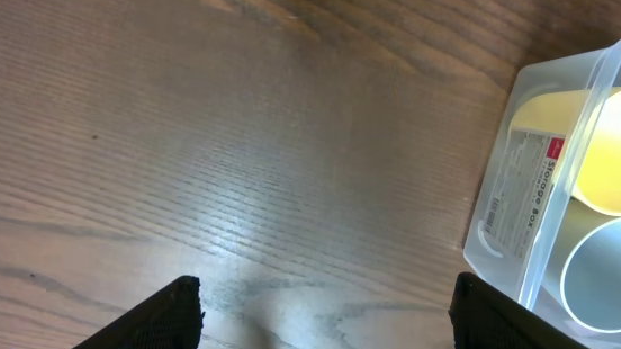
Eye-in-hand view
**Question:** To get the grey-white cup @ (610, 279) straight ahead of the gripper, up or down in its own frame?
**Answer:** Down

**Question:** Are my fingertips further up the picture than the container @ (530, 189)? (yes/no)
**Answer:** No

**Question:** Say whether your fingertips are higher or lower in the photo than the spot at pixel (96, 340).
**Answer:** Higher

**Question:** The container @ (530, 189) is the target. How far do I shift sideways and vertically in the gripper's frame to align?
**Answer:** Right by 13.0 centimeters; down by 4.0 centimeters

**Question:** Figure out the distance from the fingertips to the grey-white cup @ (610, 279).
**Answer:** 25.9 centimeters

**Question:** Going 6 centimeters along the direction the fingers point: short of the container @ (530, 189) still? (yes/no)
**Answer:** Yes

